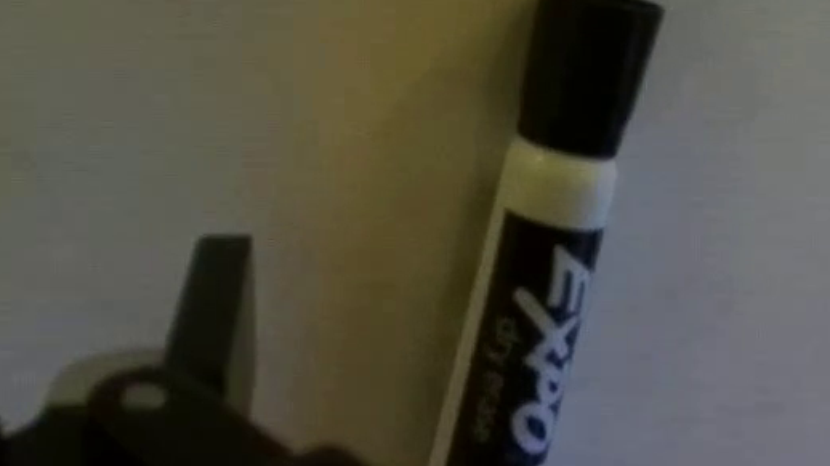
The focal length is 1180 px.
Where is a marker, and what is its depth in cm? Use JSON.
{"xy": [596, 24], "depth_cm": 16.7}
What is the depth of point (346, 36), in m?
0.175
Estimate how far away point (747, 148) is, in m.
0.193
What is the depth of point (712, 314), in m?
0.201
